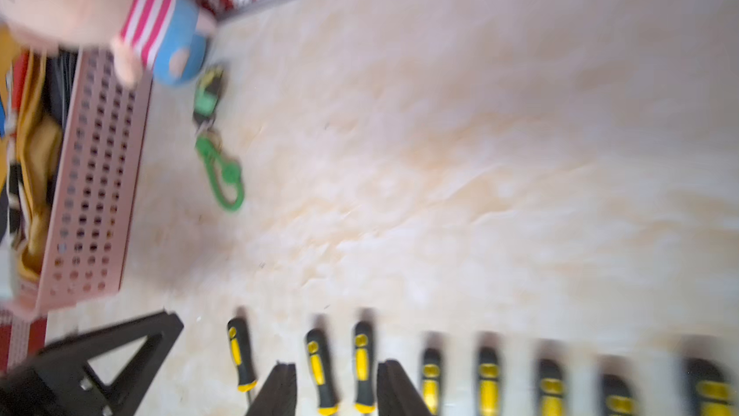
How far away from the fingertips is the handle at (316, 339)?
6.1 in.

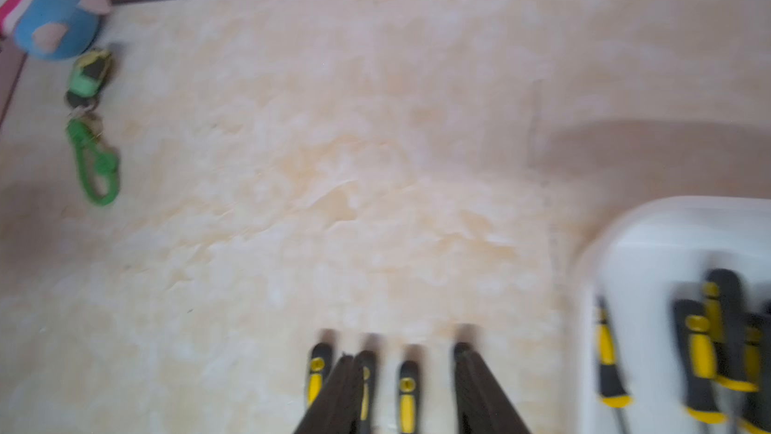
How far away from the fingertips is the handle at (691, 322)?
7.7 in.

